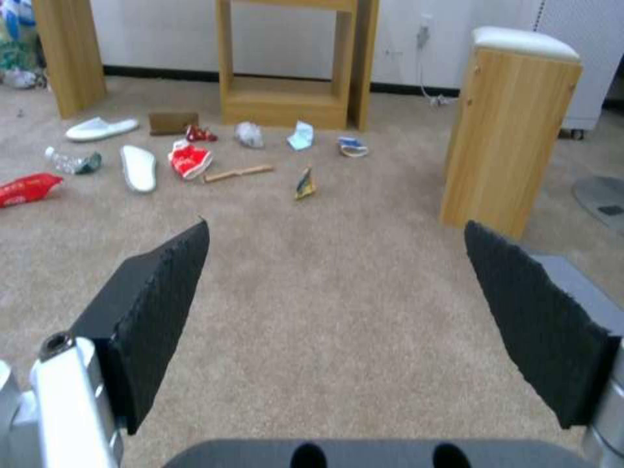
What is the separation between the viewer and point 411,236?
94.0 cm

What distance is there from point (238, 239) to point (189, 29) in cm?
146.4

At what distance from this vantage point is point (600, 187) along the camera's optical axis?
4.113 ft

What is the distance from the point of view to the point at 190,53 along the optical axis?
6.268 ft

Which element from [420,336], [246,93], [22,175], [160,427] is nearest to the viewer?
[160,427]

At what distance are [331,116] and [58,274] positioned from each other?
113.6cm

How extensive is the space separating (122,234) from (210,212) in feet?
0.768

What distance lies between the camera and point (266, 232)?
2.939 feet

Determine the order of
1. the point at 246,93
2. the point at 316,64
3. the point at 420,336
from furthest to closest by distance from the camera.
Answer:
the point at 316,64 → the point at 246,93 → the point at 420,336

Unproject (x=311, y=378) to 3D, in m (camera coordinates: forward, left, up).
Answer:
(0.585, 0.000, -0.203)

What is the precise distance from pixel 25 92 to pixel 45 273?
131.9 centimetres

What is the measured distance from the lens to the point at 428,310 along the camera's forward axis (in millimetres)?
733

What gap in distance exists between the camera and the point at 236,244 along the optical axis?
84.3 cm

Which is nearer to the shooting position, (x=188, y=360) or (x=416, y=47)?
(x=188, y=360)

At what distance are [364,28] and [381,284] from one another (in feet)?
3.243

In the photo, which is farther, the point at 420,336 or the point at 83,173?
the point at 83,173

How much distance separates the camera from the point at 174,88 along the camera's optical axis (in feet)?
5.971

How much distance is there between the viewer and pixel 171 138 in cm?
130.4

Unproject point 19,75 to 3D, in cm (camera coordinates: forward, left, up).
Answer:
(158.2, 148.7, 60.8)

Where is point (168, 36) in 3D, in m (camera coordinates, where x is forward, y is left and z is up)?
(1.863, 0.856, 0.889)

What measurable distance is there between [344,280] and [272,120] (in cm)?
87.6

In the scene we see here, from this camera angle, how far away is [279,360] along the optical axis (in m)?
0.608
